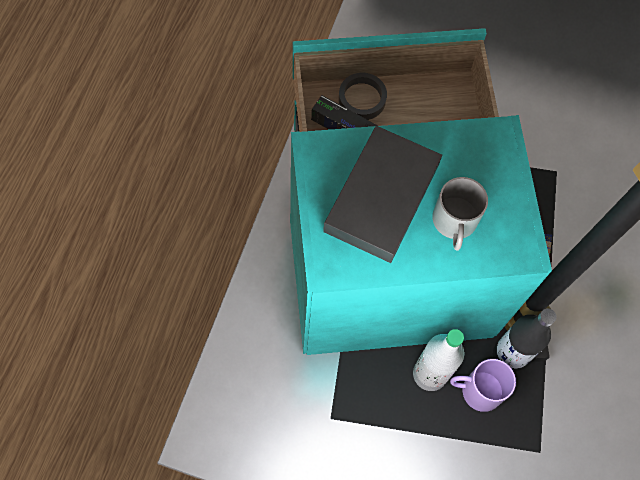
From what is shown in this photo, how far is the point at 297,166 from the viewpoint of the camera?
5.159 feet

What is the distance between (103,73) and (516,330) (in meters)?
1.85

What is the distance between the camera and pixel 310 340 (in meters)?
1.77

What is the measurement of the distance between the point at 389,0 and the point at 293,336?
0.92 m

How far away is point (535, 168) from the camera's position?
207.4cm

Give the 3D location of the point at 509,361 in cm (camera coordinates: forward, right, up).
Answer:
(182.2, 39.7, -25.5)

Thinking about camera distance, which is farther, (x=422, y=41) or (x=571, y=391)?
(x=571, y=391)

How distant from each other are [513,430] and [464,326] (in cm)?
25.5

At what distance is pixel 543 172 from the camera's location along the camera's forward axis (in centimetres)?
207.0

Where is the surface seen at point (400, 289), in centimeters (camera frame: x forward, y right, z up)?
(151.6, 14.0, -8.6)

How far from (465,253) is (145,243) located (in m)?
1.48

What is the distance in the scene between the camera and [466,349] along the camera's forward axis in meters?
1.90

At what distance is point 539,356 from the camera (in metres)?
1.87

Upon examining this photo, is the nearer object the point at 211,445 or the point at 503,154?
the point at 503,154

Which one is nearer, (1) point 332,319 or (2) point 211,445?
(1) point 332,319

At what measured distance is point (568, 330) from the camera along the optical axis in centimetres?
193.0

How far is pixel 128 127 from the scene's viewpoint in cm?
290.8

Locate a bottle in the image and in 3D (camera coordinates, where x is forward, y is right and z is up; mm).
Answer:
(439, 360), at (1677, 231, -232)
